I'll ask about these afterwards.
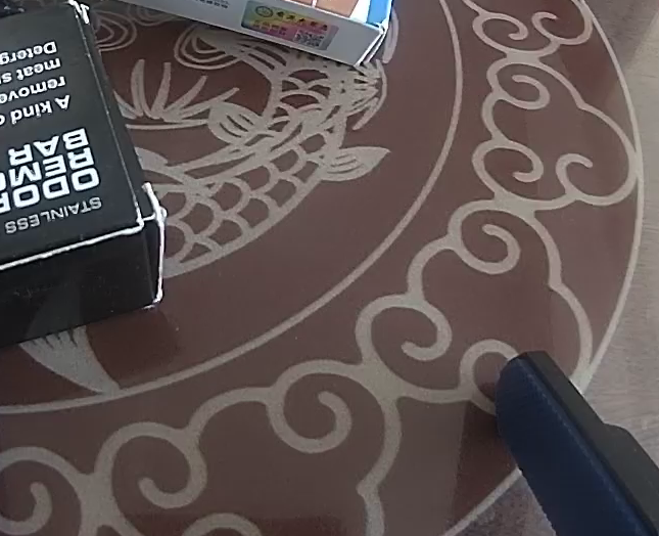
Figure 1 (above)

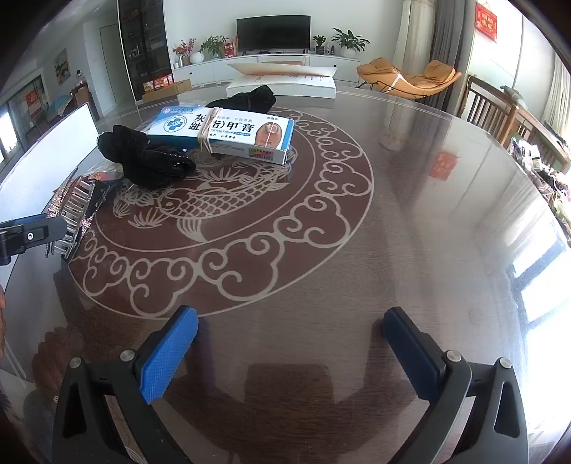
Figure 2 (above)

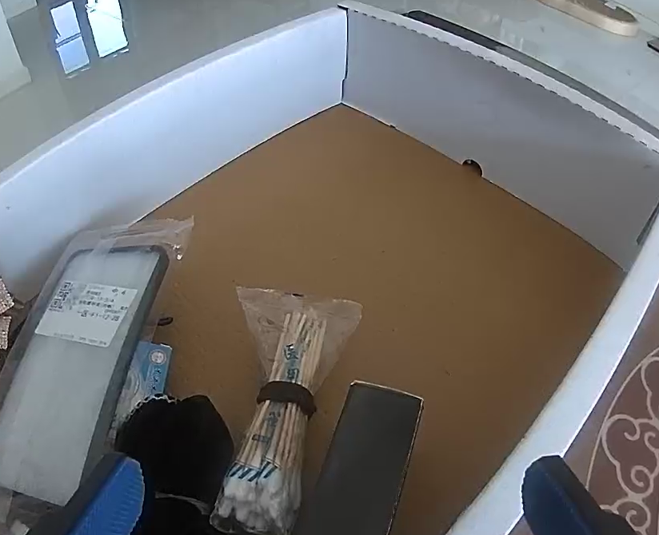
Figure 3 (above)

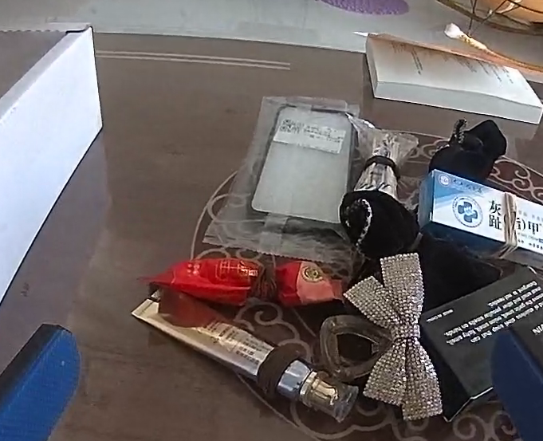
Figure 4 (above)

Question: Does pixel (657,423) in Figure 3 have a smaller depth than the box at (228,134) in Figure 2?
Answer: No

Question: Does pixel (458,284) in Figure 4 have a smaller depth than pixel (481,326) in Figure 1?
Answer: No

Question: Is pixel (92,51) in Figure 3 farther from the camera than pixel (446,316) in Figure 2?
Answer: Yes

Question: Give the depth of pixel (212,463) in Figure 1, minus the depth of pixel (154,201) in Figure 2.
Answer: -0.060 meters

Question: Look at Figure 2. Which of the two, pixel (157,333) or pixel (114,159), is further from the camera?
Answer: Pixel (114,159)

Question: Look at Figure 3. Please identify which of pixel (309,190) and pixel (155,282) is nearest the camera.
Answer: Pixel (155,282)

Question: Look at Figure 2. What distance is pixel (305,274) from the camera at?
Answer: 0.131 meters

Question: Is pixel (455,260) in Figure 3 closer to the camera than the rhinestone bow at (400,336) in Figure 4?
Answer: No

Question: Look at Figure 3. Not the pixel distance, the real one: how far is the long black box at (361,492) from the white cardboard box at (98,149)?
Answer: 0.262 meters

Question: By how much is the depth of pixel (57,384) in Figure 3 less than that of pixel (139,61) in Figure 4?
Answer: 0.332 meters

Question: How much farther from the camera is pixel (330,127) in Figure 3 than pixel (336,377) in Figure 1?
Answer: 0.305 meters

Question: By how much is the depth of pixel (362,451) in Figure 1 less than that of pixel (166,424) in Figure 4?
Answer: 0.126 meters

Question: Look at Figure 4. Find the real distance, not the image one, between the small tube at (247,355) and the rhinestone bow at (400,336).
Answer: 0.081 meters

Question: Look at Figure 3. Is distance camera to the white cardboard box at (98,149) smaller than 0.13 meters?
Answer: No

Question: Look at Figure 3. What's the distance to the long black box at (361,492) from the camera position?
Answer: 0.177 meters

